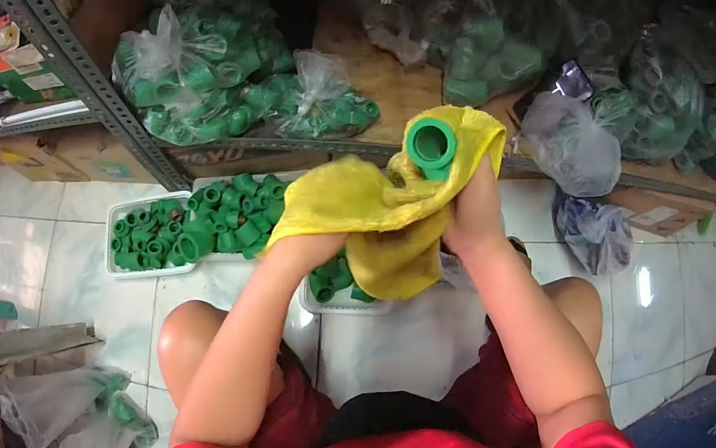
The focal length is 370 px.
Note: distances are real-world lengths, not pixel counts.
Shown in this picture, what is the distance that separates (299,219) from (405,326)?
1.808ft

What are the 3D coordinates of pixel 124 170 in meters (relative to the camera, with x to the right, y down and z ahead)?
(-0.604, -0.138, 0.801)

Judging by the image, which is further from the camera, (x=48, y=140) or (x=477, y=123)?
(x=48, y=140)

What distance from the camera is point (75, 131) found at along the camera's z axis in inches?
23.92

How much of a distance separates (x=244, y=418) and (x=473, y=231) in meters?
0.280

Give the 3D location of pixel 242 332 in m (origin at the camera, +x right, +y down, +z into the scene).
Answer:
(-0.102, 0.099, 0.307)

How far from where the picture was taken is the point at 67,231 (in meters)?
0.804

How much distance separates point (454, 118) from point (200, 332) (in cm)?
35.2

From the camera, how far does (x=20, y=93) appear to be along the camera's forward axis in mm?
485

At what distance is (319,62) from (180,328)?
0.451 meters

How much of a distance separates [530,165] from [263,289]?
565mm

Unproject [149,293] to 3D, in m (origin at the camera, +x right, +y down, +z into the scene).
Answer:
(-0.512, 0.179, 0.788)

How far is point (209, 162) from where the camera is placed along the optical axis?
72.4cm

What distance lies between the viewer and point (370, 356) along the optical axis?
777 millimetres

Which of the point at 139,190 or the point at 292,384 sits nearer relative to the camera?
the point at 292,384

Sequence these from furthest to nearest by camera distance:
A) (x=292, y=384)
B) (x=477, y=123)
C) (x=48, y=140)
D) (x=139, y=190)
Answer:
(x=139, y=190) → (x=48, y=140) → (x=292, y=384) → (x=477, y=123)

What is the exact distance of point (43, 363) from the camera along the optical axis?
26.98 inches

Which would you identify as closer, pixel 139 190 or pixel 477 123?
pixel 477 123

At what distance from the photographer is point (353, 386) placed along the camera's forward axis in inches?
29.86

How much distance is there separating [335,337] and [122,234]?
602mm

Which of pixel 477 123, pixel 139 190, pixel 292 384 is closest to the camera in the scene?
pixel 477 123

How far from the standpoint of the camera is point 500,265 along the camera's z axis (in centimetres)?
32.4

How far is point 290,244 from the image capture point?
1.041 feet
